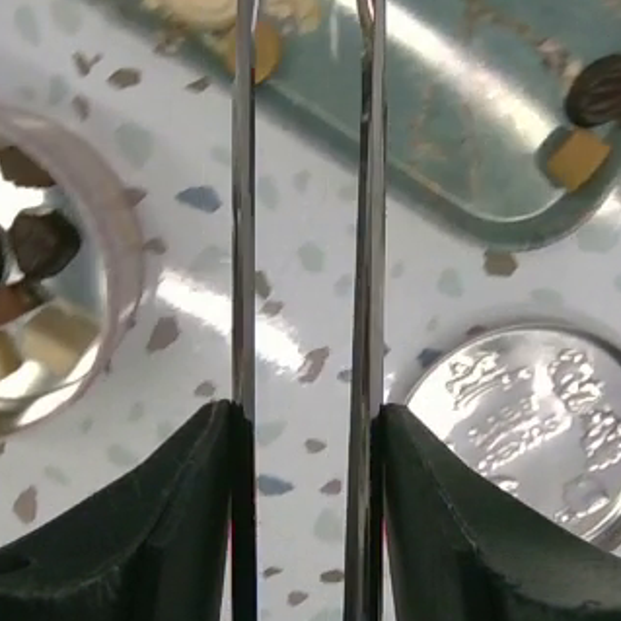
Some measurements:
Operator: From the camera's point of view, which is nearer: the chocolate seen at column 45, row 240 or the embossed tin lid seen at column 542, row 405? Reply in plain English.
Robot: Comparing how far the chocolate seen at column 45, row 240 and the embossed tin lid seen at column 542, row 405 are from the camera, the nearer is the chocolate.
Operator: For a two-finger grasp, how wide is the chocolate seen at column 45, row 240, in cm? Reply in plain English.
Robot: For the chocolate seen at column 45, row 240, the width is 2.8 centimetres.
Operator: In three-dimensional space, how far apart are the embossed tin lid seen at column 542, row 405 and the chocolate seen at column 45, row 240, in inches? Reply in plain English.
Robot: The vector from the embossed tin lid seen at column 542, row 405 to the chocolate seen at column 45, row 240 has a length of 9.6 inches.
